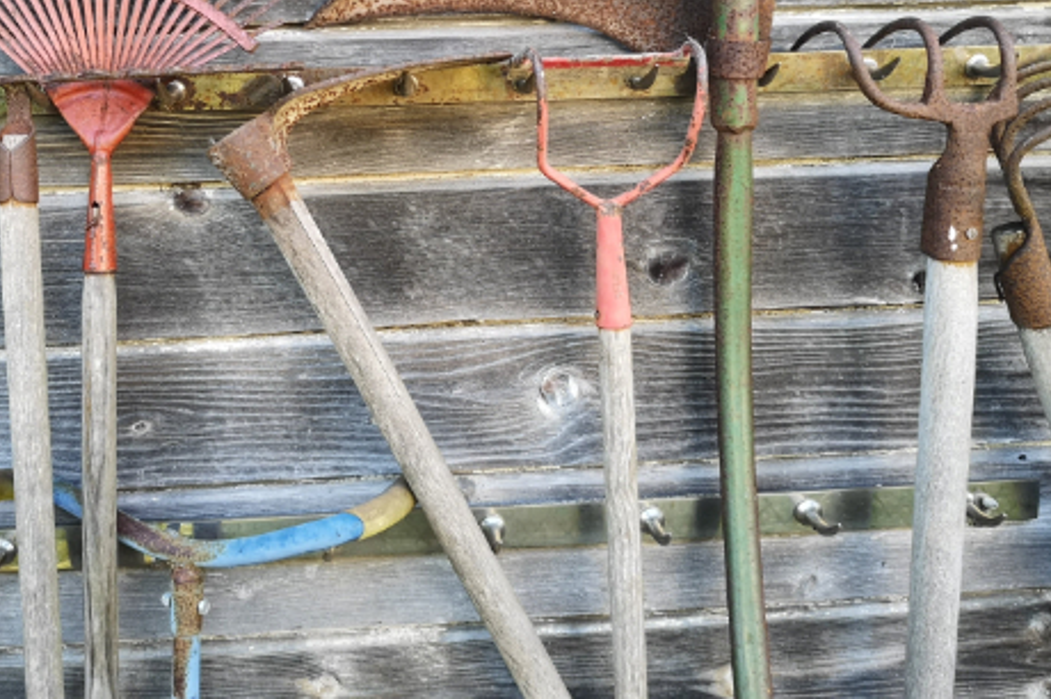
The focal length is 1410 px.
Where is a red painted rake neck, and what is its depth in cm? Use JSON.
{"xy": [101, 140], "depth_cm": 123.8}
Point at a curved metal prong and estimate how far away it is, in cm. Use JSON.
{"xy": [867, 71], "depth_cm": 128.1}
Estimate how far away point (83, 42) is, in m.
1.258
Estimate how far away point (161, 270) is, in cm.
136.8
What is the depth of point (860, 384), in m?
1.420
